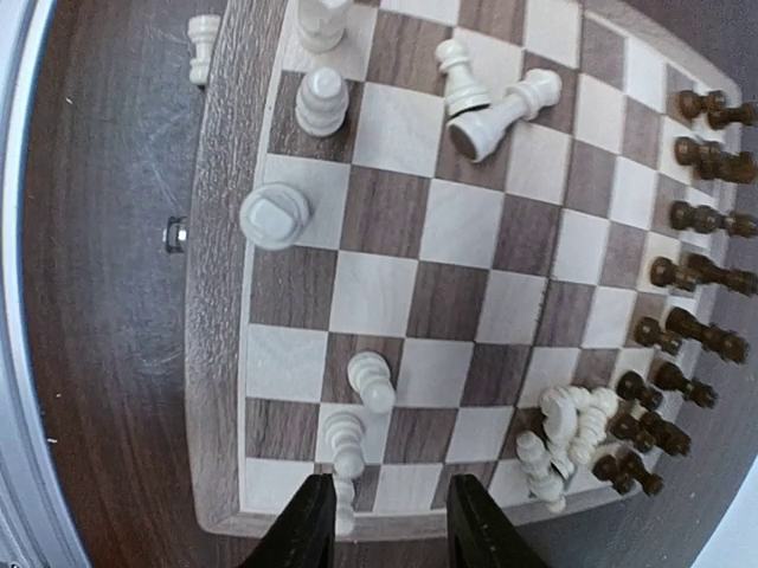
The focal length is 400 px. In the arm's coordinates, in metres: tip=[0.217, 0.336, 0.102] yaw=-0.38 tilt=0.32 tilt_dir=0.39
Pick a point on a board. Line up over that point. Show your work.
Board: pixel (493, 277)
Where the gripper would land: (352, 390)
Gap right in the image ≈ 0.058 m
Gap up in the image ≈ 0.041 m
Image right, in the arm's axes = (cos(yaw), sin(yaw)) = (cos(-0.38), sin(-0.38)) = (0.929, -0.371)
Image up, in the arm's axes = (-sin(yaw), cos(yaw)) = (0.371, 0.929)
Move = gap right × image right + gap up × image up = 0.058 × (0.929, -0.371) + 0.041 × (0.371, 0.929) = (0.069, 0.017) m
Target = tip + move = (0.217, 0.336) + (0.069, 0.017) = (0.286, 0.353) m
Length of the move = √(0.069² + 0.017²) = 0.071 m
Lined up before the move (within 0.02 m)? 0.071 ≥ 0.02, so no
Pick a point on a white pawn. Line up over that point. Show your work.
White pawn: pixel (467, 94)
Where the gripper would land: (352, 390)
Gap right in the image ≈ 0.041 m
Gap up in the image ≈ 0.109 m
Image right, in the arm's axes = (cos(yaw), sin(yaw)) = (cos(-0.38), sin(-0.38)) = (0.929, -0.371)
Image up, in the arm's axes = (-sin(yaw), cos(yaw)) = (0.371, 0.929)
Move = gap right × image right + gap up × image up = 0.041 × (0.929, -0.371) + 0.109 × (0.371, 0.929) = (0.079, 0.086) m
Target = tip + move = (0.217, 0.336) + (0.079, 0.086) = (0.296, 0.422) m
Length of the move = √(0.079² + 0.086²) = 0.117 m
Lined up before the move (within 0.02 m)? 0.117 ≥ 0.02, so no
